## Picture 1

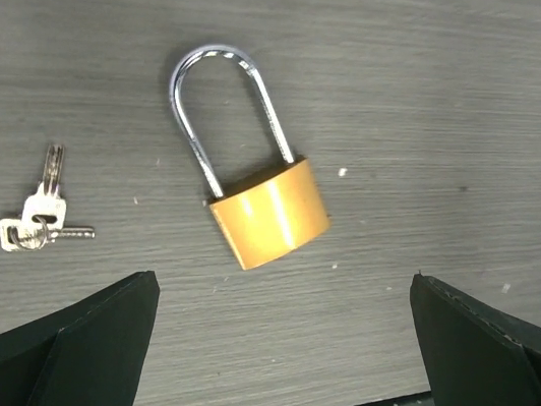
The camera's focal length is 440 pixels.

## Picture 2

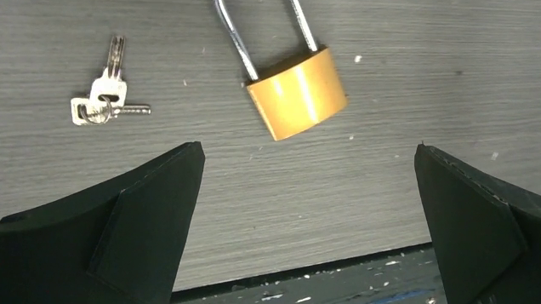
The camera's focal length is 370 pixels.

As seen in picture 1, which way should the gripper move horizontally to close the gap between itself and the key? Left
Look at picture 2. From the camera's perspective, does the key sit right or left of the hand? Left
